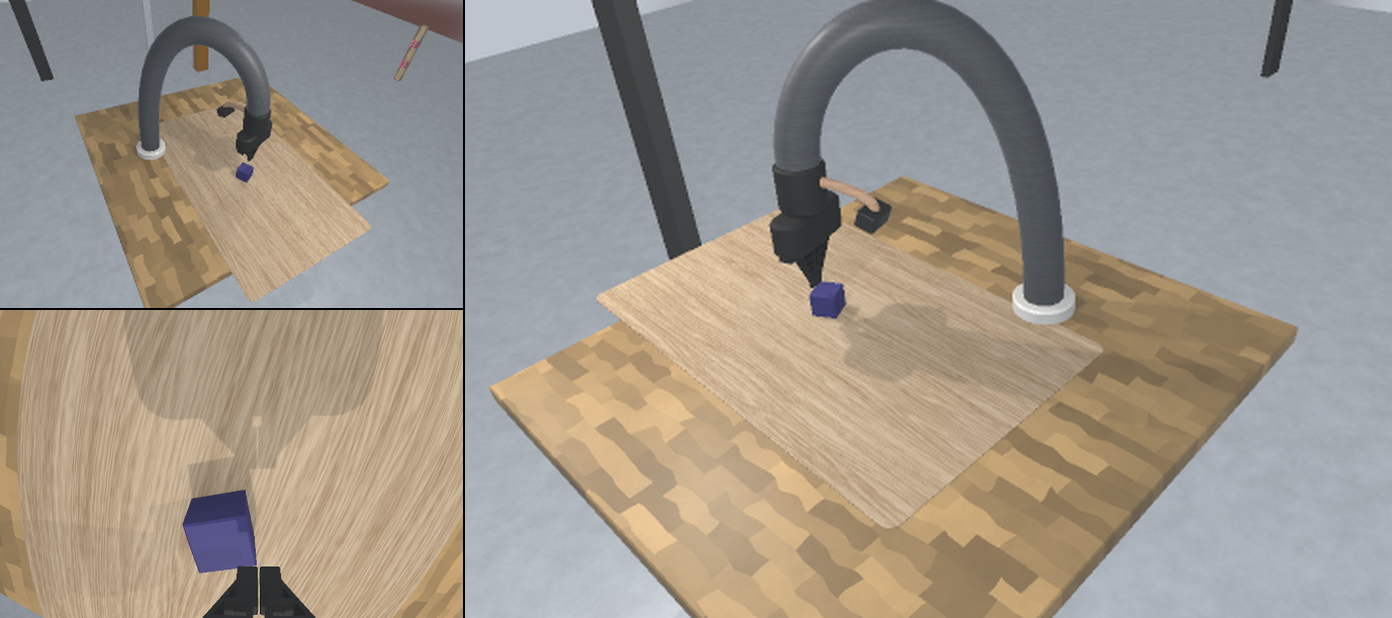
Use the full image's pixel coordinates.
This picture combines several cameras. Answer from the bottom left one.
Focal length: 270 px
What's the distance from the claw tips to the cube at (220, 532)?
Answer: 3.2 centimeters
